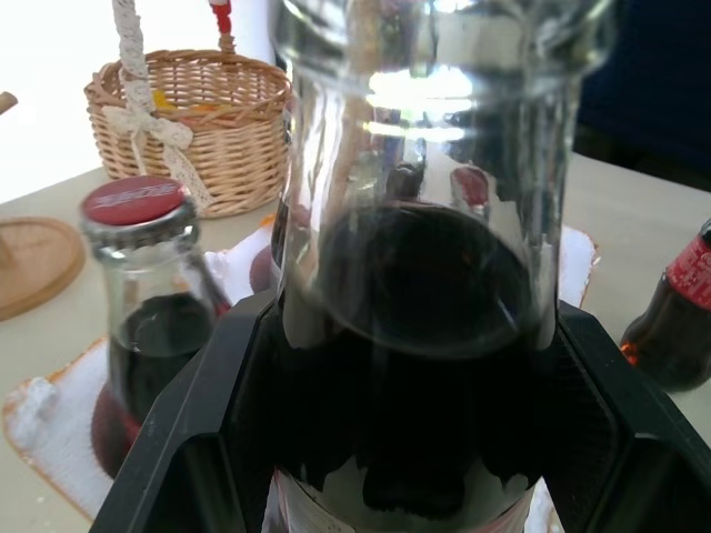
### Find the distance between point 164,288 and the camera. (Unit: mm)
It's about 130 millimeters away.

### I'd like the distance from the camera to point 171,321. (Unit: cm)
Its depth is about 13.6 centimeters.

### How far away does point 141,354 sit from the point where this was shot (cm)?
The depth is 13.7 centimeters.

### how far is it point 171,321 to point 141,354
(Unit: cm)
My estimate is 1.5 centimeters.

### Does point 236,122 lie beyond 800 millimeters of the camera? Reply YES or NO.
NO.

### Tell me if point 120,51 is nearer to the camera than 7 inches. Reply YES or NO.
NO.

